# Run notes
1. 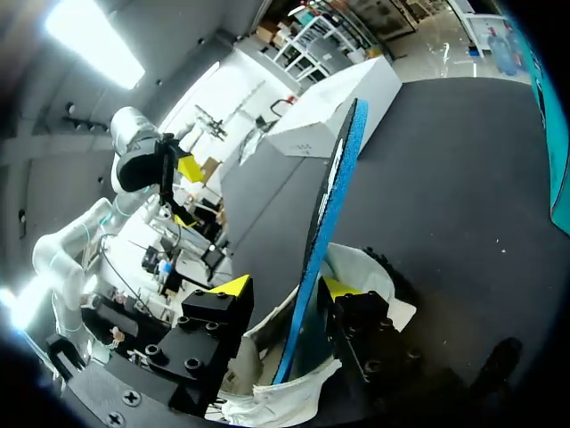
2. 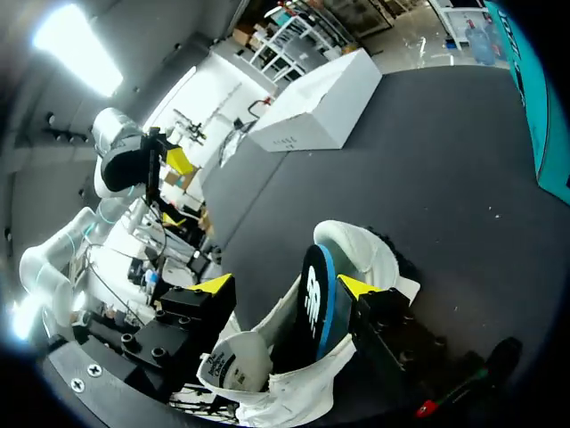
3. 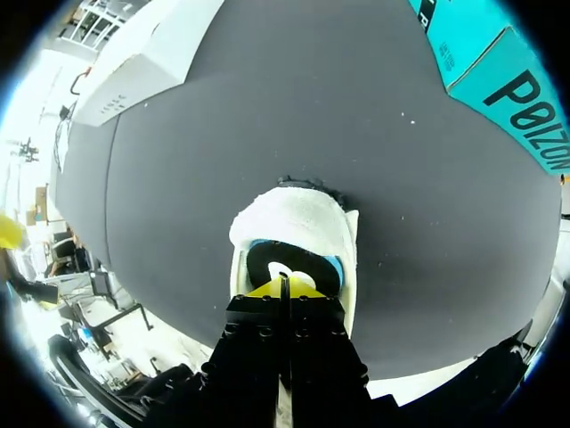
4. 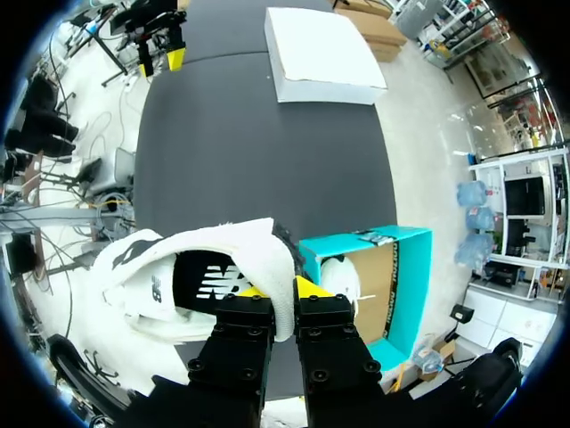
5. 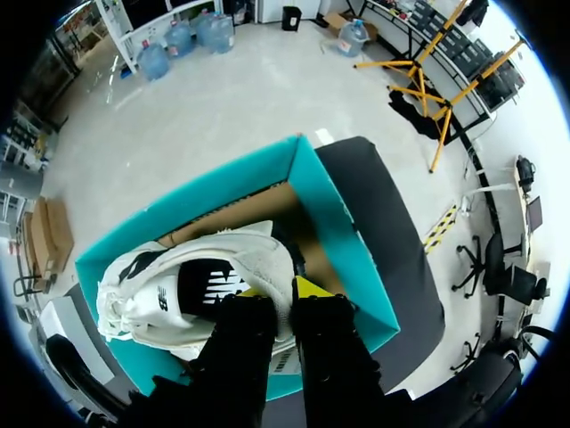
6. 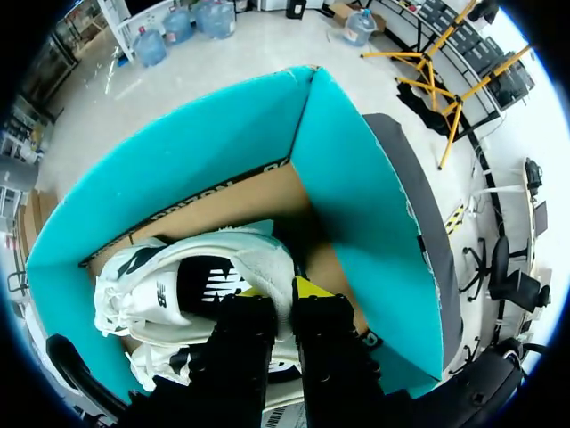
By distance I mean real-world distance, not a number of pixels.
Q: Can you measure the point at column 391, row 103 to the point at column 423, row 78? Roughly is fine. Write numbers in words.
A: eighty-one centimetres
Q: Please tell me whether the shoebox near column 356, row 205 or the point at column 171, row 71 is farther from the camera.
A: the point at column 171, row 71
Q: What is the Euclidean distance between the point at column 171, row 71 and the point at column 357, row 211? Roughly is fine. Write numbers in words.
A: one hundred eighty-five centimetres
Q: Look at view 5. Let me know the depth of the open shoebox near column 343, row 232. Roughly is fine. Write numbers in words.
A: twenty-three centimetres
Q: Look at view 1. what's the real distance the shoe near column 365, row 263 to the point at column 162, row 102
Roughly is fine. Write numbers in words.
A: five hundred thirty-three centimetres
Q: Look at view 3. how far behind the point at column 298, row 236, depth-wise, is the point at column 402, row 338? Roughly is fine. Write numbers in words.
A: six centimetres
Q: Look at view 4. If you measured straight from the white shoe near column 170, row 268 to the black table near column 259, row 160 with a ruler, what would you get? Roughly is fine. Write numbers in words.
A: thirty-six centimetres
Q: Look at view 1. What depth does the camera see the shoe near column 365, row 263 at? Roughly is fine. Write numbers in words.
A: thirteen centimetres
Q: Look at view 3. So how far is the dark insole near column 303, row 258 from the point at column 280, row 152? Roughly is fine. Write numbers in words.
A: twelve centimetres
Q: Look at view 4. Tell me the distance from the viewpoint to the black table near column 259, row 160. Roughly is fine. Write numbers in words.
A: forty-three centimetres
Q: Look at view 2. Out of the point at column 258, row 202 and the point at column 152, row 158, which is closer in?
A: the point at column 152, row 158
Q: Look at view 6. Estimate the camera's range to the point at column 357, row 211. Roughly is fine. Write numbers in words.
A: fourteen centimetres
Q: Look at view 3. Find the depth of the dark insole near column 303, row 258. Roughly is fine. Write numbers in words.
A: eleven centimetres
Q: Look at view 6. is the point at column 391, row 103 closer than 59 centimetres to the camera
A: no
